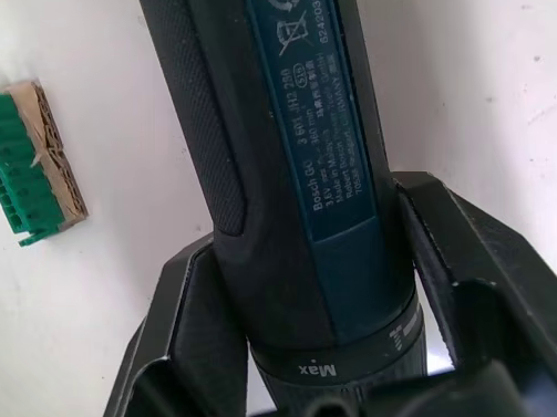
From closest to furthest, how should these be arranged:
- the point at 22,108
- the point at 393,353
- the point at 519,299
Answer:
the point at 519,299, the point at 393,353, the point at 22,108

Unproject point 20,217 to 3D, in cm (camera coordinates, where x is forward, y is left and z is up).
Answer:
(14.9, 8.8, -0.3)

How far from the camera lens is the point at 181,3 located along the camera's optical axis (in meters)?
0.061

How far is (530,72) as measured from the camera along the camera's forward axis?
9.1 centimetres

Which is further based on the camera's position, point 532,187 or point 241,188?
point 532,187

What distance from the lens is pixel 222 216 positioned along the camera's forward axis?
2.83 inches

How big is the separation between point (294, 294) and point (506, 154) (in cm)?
6.1

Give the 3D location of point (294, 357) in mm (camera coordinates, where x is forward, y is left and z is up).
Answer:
(79, -3, -27)

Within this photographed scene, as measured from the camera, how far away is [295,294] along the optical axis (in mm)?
73

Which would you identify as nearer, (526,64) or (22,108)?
(526,64)

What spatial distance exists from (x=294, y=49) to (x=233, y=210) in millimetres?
26

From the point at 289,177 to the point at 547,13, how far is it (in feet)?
0.220

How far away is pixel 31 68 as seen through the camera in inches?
5.85

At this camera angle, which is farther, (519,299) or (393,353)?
(393,353)

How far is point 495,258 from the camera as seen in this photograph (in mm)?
62

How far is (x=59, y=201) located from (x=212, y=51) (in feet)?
0.393

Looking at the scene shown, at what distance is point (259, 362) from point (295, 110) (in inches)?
1.95

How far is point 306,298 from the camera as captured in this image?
0.240ft

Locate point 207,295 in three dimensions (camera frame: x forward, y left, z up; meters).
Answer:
(0.077, 0.012, -0.015)

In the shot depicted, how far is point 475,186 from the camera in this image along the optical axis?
0.102 m

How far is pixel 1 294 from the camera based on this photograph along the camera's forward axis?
19.3 centimetres

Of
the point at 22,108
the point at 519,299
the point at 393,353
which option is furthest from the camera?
the point at 22,108
